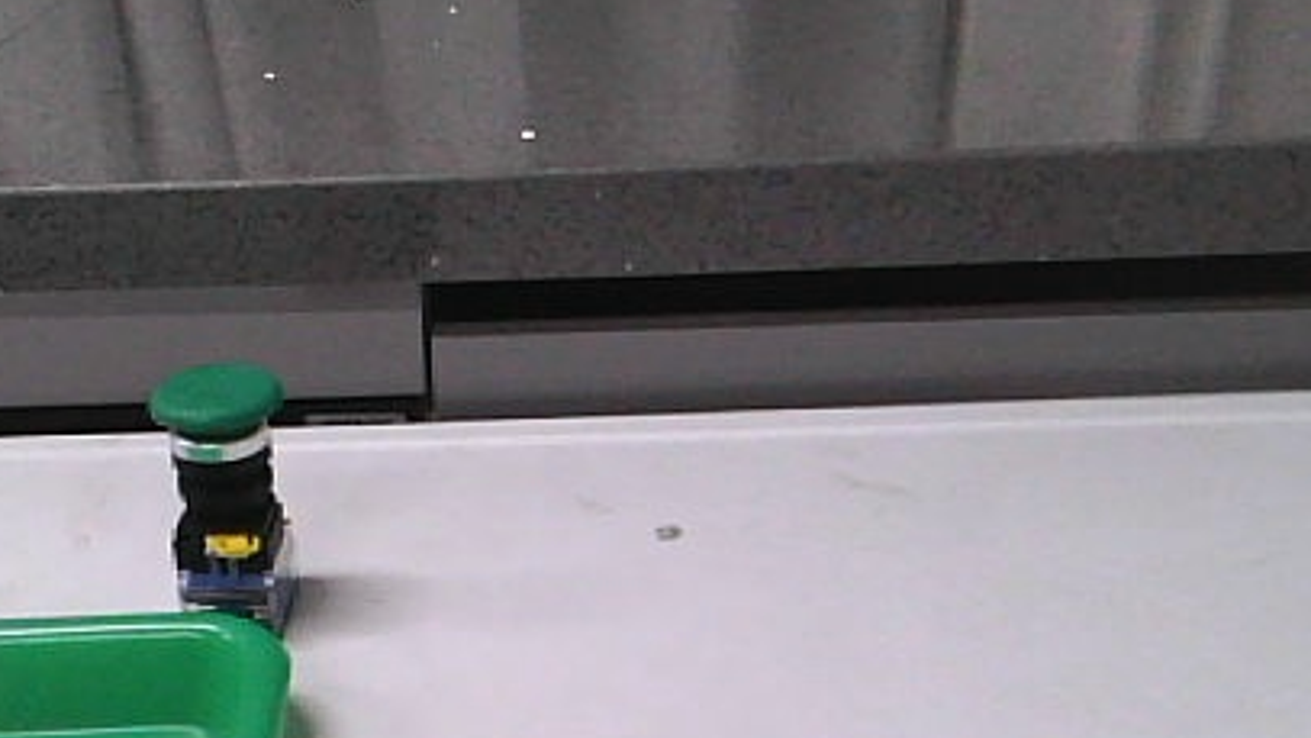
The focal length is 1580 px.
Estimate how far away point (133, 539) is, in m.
0.543
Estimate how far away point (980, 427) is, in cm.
57.9
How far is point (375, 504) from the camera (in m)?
0.553
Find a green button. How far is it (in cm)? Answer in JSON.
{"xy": [207, 401], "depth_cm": 44.9}
